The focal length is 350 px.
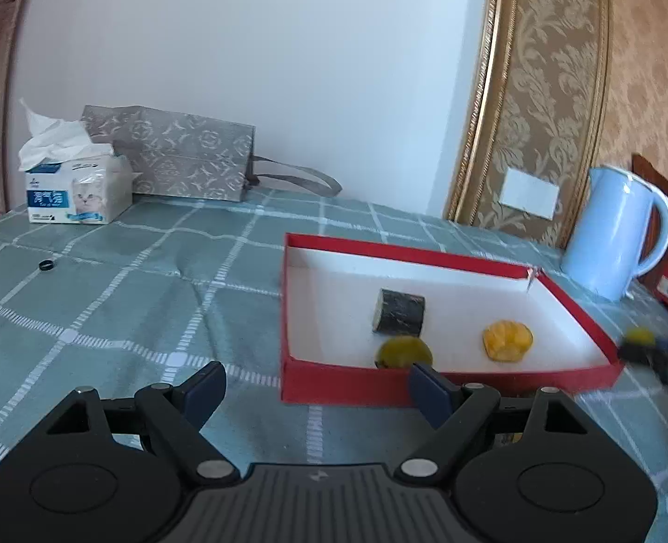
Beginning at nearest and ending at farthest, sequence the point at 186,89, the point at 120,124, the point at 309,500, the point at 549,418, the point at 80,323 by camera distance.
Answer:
the point at 309,500 → the point at 549,418 → the point at 80,323 → the point at 120,124 → the point at 186,89

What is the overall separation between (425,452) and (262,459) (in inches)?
4.48

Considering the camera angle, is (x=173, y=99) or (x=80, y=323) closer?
(x=80, y=323)

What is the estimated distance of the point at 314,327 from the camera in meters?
0.26

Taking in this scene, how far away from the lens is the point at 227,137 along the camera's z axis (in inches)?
18.23

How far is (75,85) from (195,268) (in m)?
0.79

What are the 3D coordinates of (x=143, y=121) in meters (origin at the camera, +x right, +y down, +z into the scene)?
(-0.280, -0.228, 0.430)

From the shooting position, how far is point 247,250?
1.207ft

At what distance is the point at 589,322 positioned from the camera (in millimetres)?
296

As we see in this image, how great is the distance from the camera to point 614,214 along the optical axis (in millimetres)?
470

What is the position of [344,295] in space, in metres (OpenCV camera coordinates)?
(0.009, 0.021, 0.315)

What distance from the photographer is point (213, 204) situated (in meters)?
0.48

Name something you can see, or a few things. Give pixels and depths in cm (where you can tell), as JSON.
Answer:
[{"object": "small black ring", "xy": [46, 265]}, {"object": "green fruit", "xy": [404, 351], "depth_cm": 20.6}, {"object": "red box", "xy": [452, 258], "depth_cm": 38.1}, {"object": "green checked tablecloth", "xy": [89, 309], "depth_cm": 21.9}, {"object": "grey patterned bag", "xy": [187, 160], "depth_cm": 46.4}, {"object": "tissue pack", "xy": [75, 190], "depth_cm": 32.4}]

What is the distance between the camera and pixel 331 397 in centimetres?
19.0

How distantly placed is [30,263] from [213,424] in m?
0.27

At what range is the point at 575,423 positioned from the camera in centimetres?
7.0

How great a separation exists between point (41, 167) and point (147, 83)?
484 mm

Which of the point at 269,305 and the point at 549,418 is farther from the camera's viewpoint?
the point at 269,305
